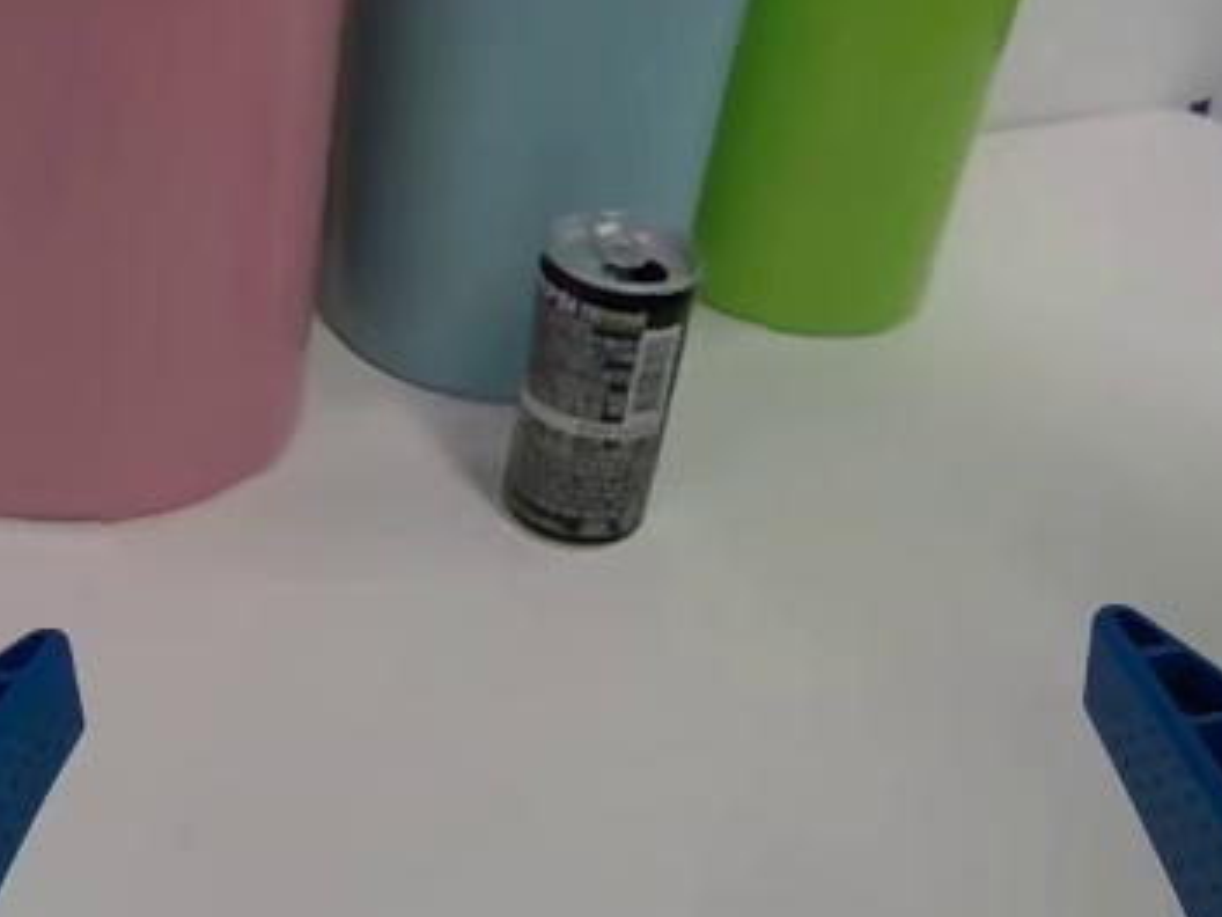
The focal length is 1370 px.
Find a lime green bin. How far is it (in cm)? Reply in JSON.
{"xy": [873, 50], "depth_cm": 56.4}
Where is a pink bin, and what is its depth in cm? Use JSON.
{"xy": [67, 105], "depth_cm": 37.0}
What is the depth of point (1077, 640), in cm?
45.1
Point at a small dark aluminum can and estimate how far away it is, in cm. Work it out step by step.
Position in the image: (595, 383)
Edge pixels: (572, 542), (626, 220)
Size in the image = sqrt((626 - 572)**2 + (542 - 220)**2) = 326 px
Actual size ~ 11.0 cm
Depth = focal length * actual size / size in the image = 1370 * 11.0 / 326 = 46.2 cm
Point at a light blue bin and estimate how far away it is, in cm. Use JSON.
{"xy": [539, 67], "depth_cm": 47.5}
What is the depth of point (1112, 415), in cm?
60.3
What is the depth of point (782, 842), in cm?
35.7
